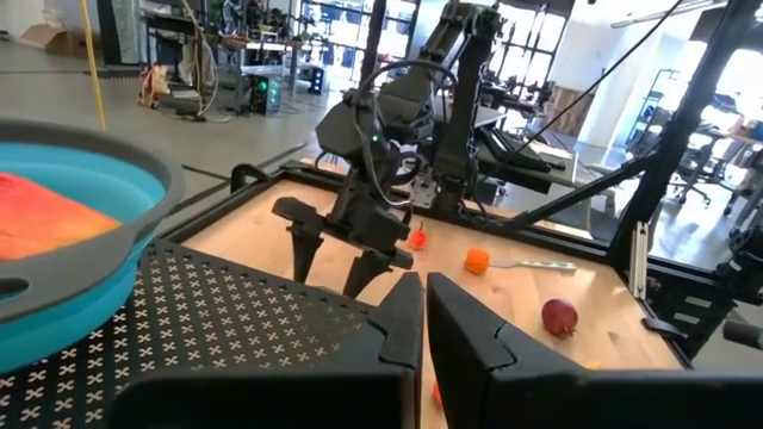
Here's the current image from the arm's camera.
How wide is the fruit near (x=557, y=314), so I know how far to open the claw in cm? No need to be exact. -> approximately 4 centimetres
